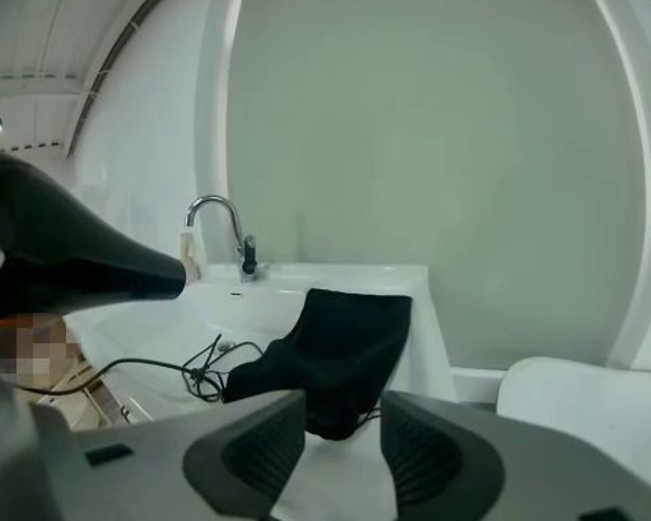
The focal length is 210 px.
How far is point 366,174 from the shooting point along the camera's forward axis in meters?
0.61

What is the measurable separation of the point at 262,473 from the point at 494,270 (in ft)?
2.30

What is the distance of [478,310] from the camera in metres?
0.54

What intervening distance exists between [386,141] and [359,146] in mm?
80

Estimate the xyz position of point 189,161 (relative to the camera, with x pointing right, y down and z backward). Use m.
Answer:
(-0.516, -0.385, -0.696)

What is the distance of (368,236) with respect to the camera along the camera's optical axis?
25.23 inches

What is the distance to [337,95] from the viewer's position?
58.9 cm

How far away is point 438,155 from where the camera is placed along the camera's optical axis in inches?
20.50

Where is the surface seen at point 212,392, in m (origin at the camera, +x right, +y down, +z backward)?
(-0.243, 0.268, -0.356)

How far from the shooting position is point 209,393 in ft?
1.15

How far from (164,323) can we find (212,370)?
0.32m

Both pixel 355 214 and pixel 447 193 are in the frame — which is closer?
pixel 447 193

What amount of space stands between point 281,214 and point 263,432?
2.397 feet

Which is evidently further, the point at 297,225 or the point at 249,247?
the point at 297,225

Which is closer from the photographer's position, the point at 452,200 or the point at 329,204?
the point at 452,200

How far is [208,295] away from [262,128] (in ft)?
2.04

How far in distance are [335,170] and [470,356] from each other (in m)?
0.77

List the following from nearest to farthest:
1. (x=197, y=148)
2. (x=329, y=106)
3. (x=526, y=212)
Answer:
1. (x=526, y=212)
2. (x=329, y=106)
3. (x=197, y=148)

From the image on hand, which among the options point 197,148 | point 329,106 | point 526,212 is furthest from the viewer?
point 197,148

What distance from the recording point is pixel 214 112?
2.392 feet

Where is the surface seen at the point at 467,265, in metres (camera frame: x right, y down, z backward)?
(0.420, 0.005, -0.541)

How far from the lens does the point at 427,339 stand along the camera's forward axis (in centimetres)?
25.0

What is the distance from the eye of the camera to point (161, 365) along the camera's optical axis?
0.42 metres
